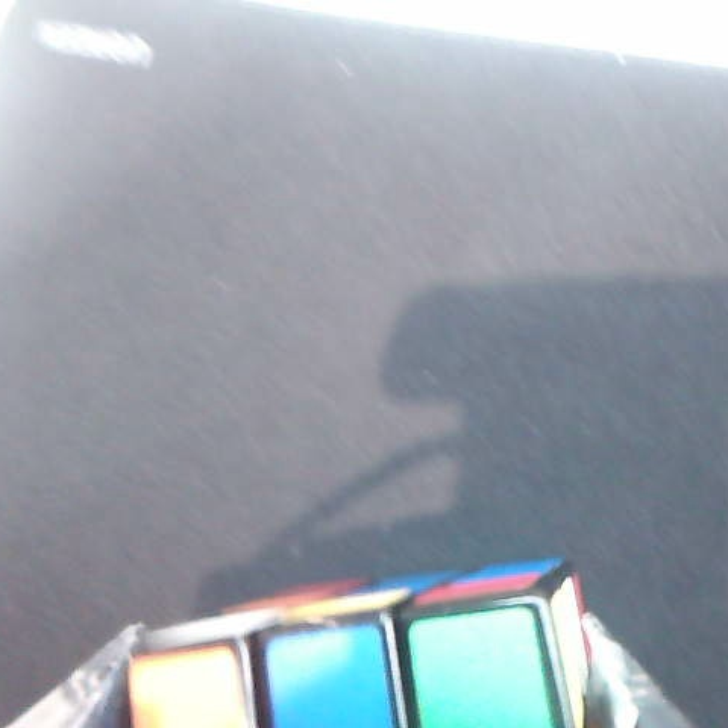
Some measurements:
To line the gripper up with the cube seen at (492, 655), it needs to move 1.7 cm to the right.
